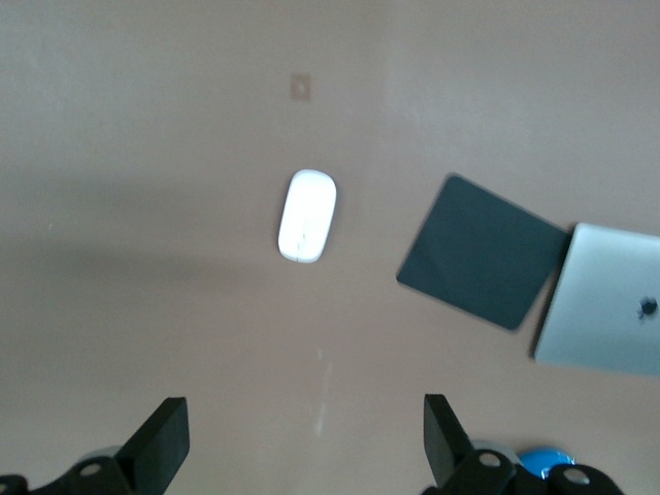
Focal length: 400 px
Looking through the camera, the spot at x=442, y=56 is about 47.9 cm away.
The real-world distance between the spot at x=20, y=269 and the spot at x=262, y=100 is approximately 36.9 cm.
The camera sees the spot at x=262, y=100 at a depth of 47.3 cm.
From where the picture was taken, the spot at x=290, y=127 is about 48.4 cm away.
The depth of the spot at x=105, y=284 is 51.1 cm.
